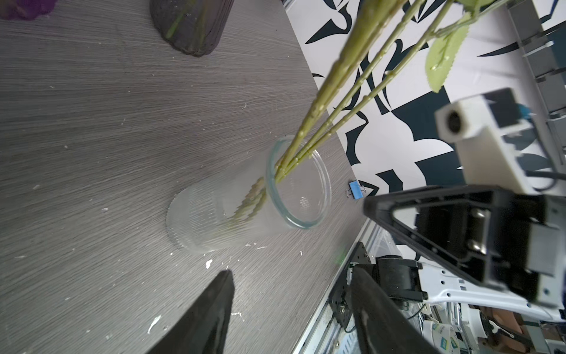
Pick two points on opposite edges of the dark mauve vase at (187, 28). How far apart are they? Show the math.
Physical size: about 10.0 cm
Opposite edges: (156, 28), (223, 28)
Apparent size = 223 - 156 = 67 px
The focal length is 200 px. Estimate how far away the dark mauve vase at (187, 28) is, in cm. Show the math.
Distance from the camera = focal length * physical size / apparent size = 200 * 10.0 / 67 = 29.9 cm
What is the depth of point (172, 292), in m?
0.233
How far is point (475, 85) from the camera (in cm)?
48.3
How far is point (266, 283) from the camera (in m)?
0.322
